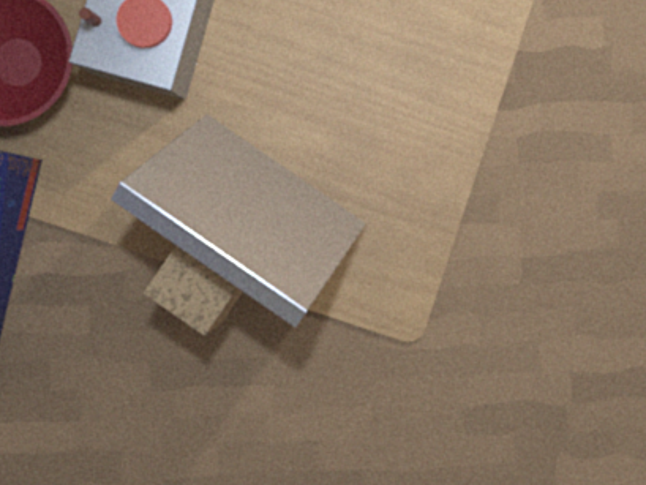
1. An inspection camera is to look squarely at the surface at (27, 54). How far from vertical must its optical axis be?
1°
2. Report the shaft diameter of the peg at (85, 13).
0.3 inches
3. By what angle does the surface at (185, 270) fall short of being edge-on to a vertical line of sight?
90°
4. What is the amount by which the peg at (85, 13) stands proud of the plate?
1.0 inches
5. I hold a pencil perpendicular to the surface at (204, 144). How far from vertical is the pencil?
61°
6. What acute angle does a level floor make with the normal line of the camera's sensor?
87°
